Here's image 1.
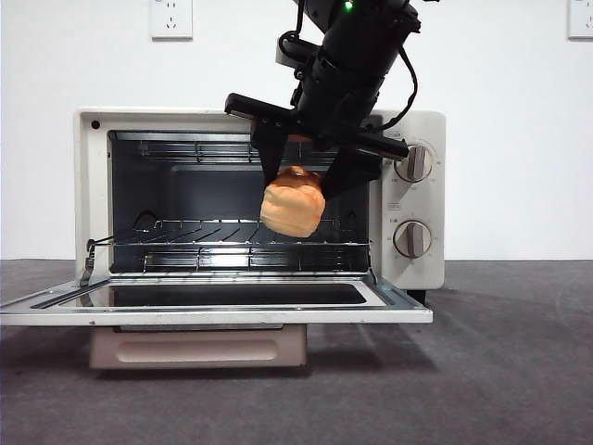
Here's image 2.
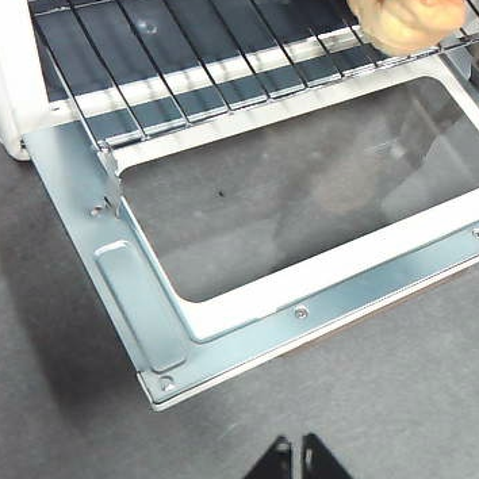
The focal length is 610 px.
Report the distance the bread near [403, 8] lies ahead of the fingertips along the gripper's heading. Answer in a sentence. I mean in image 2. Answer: Projected onto the approach axis, the distance from the fingertips to the bread near [403, 8] comes to 22.7 cm.
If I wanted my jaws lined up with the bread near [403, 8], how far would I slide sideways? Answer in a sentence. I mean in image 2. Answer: The sideways correction needed to align the end effector with the bread near [403, 8] is 5.3 cm right.
